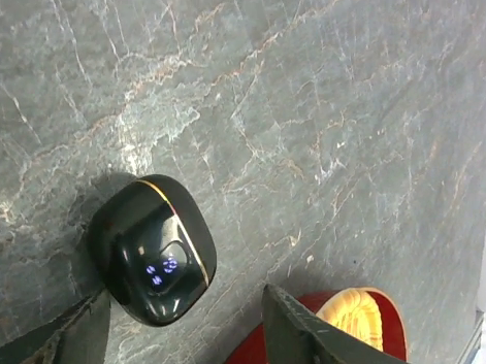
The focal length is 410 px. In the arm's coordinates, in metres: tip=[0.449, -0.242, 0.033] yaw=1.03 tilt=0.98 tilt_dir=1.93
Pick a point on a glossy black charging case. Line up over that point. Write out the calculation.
Glossy black charging case: pixel (150, 242)
Going straight down, the gripper lands at: (184, 294)
Gap right in the image ≈ -0.016 m
Gap up in the image ≈ 0.022 m
Image right, in the arm's axes = (cos(yaw), sin(yaw)) = (cos(1.03), sin(1.03)) = (0.515, 0.857)
Image up, in the arm's axes = (-sin(yaw), cos(yaw)) = (-0.857, 0.515)
Move = gap right × image right + gap up × image up = -0.016 × (0.515, 0.857) + 0.022 × (-0.857, 0.515) = (-0.027, -0.002) m
New position = tip + move = (0.449, -0.242) + (-0.027, -0.002) = (0.422, -0.244) m
Distance to move = √((-0.027)² + (-0.002)²) = 0.027 m
Lined up to begin with (within 0.02 m)? 0.027 ≥ 0.02, so no
